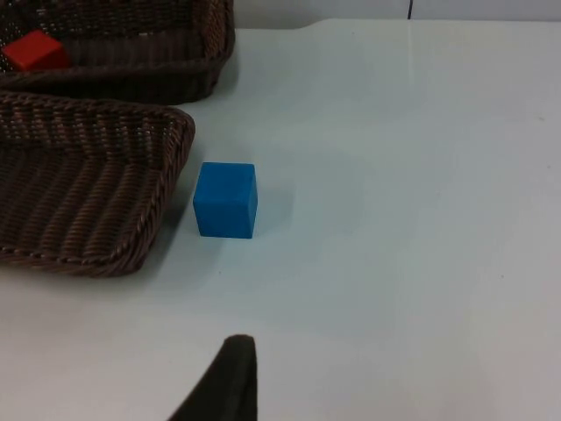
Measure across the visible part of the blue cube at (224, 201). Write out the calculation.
Physical span ≈ 6.8 cm
Edge pixels: (224, 237), (226, 164)
Apparent span = √((226 − 224)² + (237 − 164)²) = 73 px
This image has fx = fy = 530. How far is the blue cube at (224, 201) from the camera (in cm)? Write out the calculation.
Depth = focal length × physical span / apparent span = 530 × 6.8 / 73 = 49.4 cm
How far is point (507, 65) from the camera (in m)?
0.644
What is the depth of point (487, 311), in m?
0.435
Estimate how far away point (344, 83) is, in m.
0.636
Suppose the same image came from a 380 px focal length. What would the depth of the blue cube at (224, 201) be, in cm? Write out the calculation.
Depth = focal length × physical span / apparent span = 380 × 6.8 / 73 = 35.4 cm
